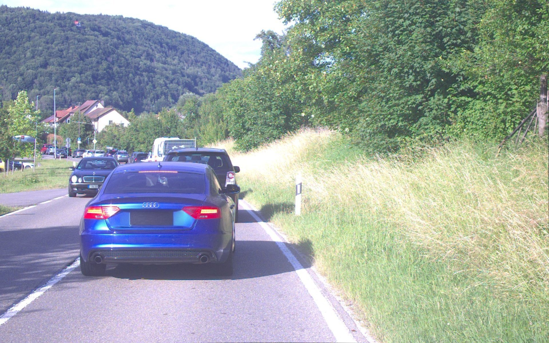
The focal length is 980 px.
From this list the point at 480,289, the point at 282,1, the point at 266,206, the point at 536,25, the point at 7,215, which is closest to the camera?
the point at 480,289

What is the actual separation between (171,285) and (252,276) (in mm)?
1320

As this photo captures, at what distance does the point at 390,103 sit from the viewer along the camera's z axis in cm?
3070

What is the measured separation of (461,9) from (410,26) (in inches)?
63.8

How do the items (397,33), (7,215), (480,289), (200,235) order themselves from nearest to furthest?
1. (480,289)
2. (200,235)
3. (7,215)
4. (397,33)

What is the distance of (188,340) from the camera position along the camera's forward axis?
313 inches

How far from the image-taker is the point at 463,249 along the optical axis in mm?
11850

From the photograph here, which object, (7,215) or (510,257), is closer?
(510,257)

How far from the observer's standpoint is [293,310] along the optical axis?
31.0 ft

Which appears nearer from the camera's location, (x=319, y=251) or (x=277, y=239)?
(x=319, y=251)

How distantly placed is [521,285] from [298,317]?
6.62 feet

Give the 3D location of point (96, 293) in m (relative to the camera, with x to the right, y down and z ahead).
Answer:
(-1.89, 1.34, 10.51)

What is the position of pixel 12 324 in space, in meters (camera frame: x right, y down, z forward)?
(-2.30, 1.37, 8.66)

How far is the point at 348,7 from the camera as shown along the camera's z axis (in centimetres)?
3500

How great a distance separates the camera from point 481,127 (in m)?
27.4

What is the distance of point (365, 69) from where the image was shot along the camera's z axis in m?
30.7

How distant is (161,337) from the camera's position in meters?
8.07

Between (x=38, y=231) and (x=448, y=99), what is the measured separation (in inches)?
551

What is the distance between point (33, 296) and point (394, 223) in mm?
8554

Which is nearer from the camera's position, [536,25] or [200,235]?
[200,235]

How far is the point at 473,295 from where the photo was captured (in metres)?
9.24

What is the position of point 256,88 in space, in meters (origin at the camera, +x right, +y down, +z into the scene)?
(-1.12, -5.65, 69.78)

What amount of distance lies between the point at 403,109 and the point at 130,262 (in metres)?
19.5
